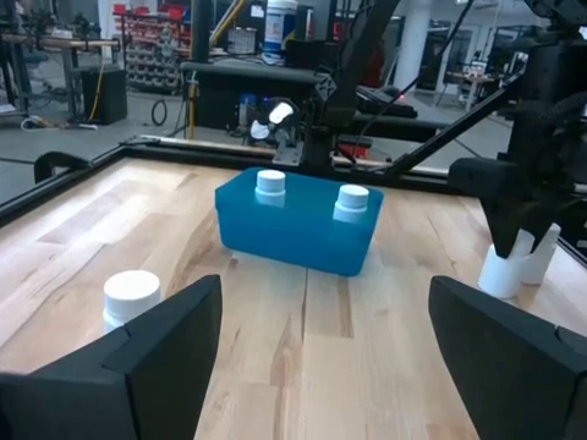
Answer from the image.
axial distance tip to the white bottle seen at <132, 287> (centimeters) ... 15.6
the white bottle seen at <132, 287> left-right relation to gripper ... left
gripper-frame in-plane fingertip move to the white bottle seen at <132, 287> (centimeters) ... 12.6 left / 8.5 down
